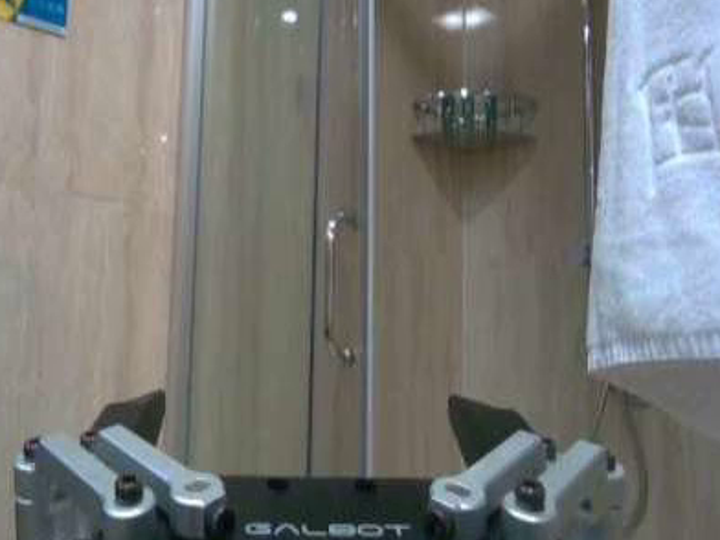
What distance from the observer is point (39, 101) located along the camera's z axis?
3.088 feet

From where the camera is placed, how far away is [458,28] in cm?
164.9

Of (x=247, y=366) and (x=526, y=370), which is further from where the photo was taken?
(x=526, y=370)

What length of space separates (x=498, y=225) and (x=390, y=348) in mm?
370

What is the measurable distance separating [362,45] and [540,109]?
30.97 inches

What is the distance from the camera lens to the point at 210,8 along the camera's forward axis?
1117mm

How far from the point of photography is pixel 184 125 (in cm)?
109.0

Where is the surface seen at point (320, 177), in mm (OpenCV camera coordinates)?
(-59, -99, 841)

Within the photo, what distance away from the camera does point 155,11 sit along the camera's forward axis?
1076mm

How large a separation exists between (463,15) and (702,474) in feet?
3.183

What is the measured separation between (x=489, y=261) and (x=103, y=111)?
0.974 metres

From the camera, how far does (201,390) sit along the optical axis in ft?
3.496

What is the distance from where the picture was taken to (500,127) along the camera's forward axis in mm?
1522

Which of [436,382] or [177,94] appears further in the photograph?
[436,382]

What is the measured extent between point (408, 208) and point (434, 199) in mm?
95

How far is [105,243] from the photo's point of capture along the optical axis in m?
1.004

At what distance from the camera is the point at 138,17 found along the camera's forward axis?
1.057 meters

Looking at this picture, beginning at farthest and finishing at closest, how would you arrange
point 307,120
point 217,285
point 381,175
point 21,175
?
point 381,175
point 217,285
point 21,175
point 307,120

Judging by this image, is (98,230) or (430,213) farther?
(430,213)

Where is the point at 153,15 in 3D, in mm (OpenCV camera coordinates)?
(-395, -364, 1076)

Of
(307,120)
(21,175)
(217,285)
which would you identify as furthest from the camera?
(217,285)

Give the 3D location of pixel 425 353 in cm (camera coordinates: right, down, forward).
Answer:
(15.1, 15.0, 151.6)

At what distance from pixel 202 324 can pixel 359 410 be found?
15.59 inches
